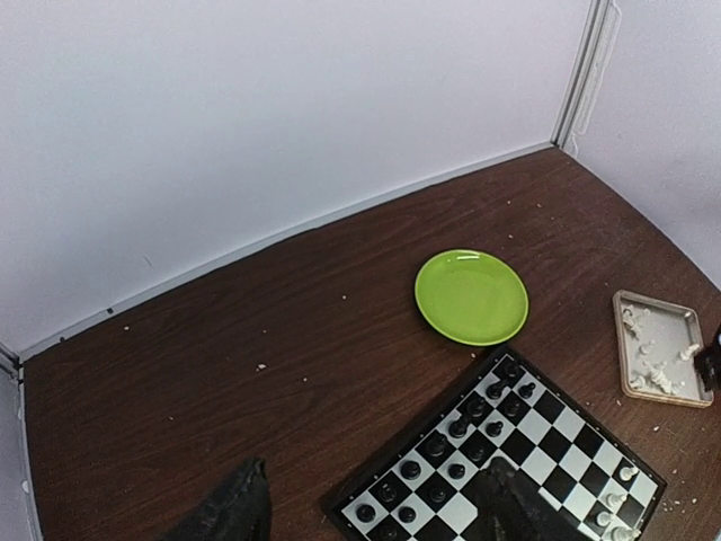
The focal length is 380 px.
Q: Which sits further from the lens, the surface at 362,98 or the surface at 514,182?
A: The surface at 514,182
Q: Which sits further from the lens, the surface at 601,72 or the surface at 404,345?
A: The surface at 601,72
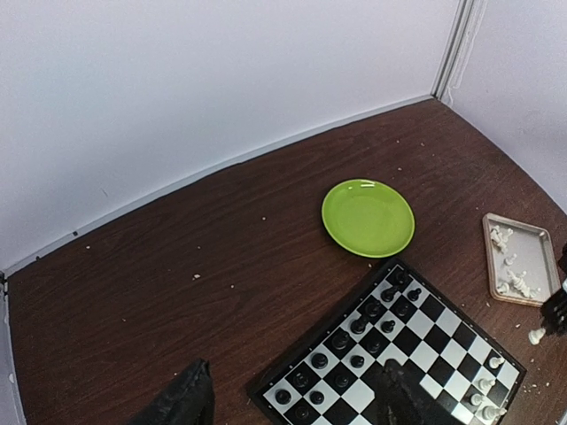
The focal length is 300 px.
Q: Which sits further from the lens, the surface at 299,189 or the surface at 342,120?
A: The surface at 342,120
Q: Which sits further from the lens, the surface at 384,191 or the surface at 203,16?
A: The surface at 384,191
